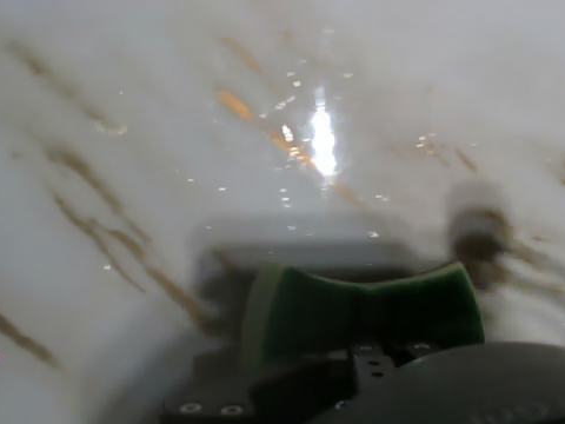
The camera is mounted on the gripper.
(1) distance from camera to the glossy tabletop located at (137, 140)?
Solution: 9.4 inches
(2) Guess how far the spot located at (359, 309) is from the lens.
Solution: 7.1 inches
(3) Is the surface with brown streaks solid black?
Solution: No, it is whitish.
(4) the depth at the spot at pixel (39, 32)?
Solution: 9.3 inches
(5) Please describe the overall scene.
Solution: The photo shows a pale, glossy surface with brown and orange streaks resembling marble, marked by a bright reflection and small shiny spots. At the bottom, a green object with a curved edge appears beside dark equipment, and shadows fall across the surface.
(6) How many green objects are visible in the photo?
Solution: There is one green object visible.
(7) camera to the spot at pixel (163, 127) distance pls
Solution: 9.4 inches
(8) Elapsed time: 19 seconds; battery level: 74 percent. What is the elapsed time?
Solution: 19 seconds.
